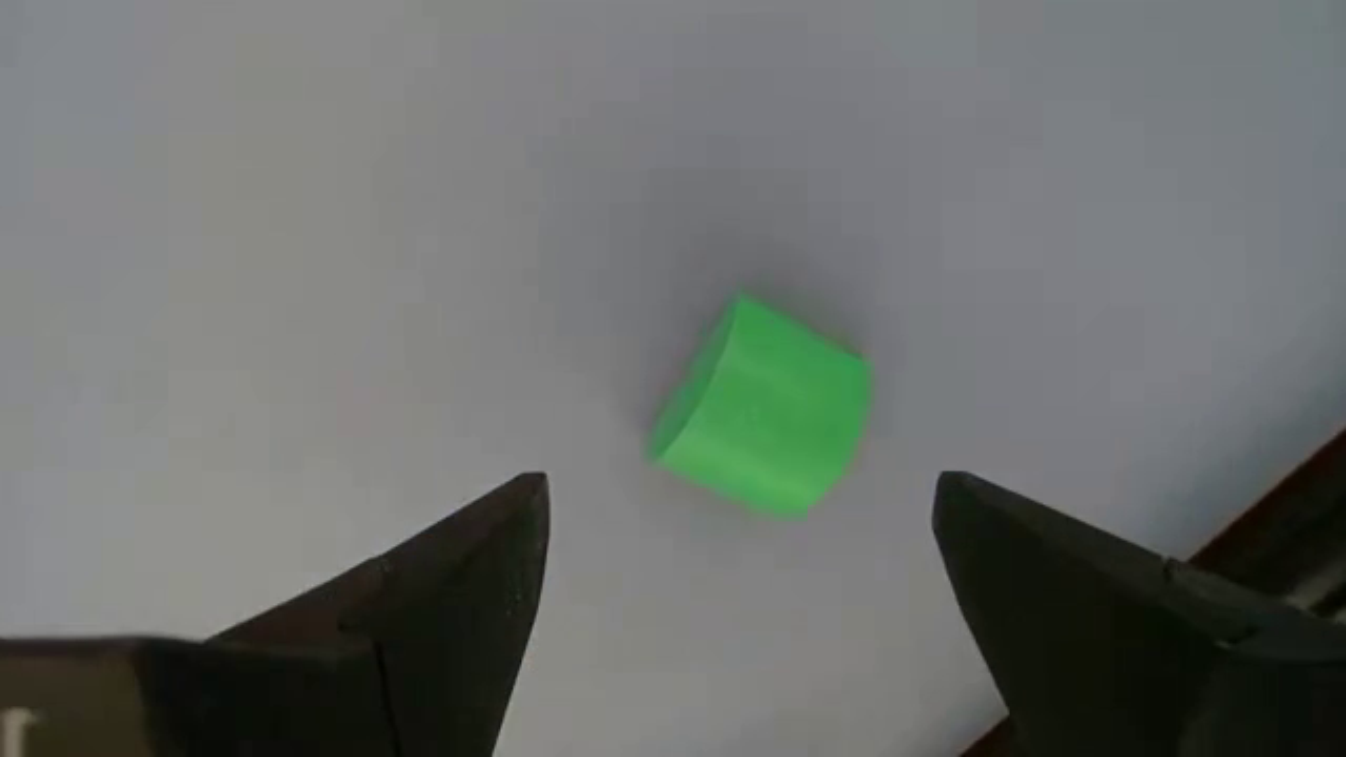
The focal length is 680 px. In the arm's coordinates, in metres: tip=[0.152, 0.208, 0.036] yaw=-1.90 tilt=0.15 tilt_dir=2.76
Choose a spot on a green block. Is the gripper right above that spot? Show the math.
Green block: pixel (762, 406)
Going straight down, the gripper lands at: (733, 430)
Gap right in the image ≈ 0.005 m
Gap up in the image ≈ 0.003 m
Image right, in the arm's axes = (cos(yaw), sin(yaw)) = (cos(-1.90), sin(-1.90)) = (-0.323, -0.946)
Image up, in the arm's axes = (-sin(yaw), cos(yaw)) = (0.946, -0.323)
Move = gap right * image right + gap up * image up = 0.005 * (-0.323, -0.946) + 0.003 * (0.946, -0.323) = (0.001, -0.006) m
New position = tip + move = (0.152, 0.208) + (0.001, -0.006) = (0.153, 0.202) m
Distance to move = sqrt(0.001^2 + (-0.006)^2) = 0.006 m
Lined up (within 0.02 m)? 0.006 < 0.02, so yes
